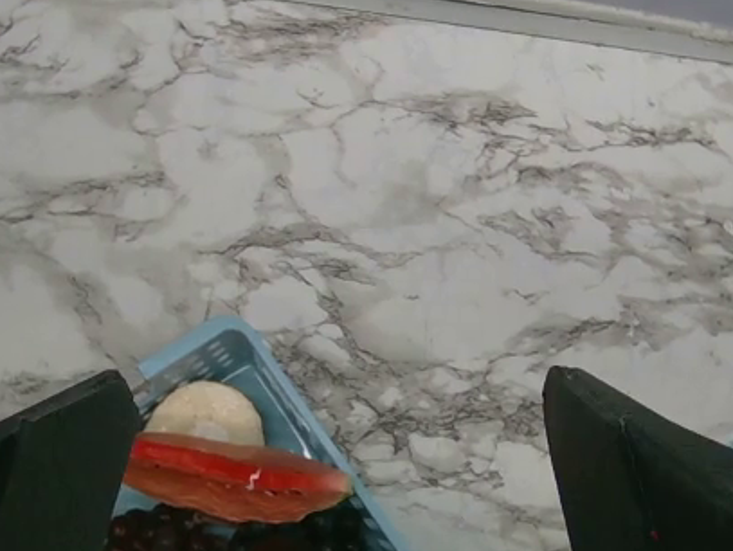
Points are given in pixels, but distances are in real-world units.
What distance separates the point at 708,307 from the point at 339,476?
1.043 feet

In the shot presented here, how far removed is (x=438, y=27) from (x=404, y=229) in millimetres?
177

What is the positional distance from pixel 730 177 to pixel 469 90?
0.214 meters

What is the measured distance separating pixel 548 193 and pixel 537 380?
14.3cm

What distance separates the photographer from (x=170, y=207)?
51.5 centimetres

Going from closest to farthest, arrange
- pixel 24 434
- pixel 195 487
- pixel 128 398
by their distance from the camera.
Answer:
1. pixel 24 434
2. pixel 128 398
3. pixel 195 487

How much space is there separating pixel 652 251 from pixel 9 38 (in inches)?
20.39

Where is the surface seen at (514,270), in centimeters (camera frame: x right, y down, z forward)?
(10.7, -0.3, 51.3)

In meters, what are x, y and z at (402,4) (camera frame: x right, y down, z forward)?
(0.029, -0.221, 0.581)

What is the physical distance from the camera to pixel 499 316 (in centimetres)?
50.3

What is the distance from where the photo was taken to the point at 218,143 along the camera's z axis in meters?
0.533

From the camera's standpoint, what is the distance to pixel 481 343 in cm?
49.6

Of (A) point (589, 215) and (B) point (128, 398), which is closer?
(B) point (128, 398)

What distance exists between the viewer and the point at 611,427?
11.1 centimetres

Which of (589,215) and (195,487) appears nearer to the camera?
(195,487)

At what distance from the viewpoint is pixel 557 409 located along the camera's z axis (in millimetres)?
143

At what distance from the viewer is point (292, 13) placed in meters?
0.570

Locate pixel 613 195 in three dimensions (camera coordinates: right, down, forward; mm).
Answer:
(187, -61, 535)

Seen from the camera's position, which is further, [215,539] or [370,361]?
[370,361]

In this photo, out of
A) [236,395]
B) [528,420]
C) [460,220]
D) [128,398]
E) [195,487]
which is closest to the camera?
[128,398]

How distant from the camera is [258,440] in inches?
17.57

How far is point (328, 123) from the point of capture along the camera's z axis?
54.2 cm

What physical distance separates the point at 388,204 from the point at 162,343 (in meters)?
0.189
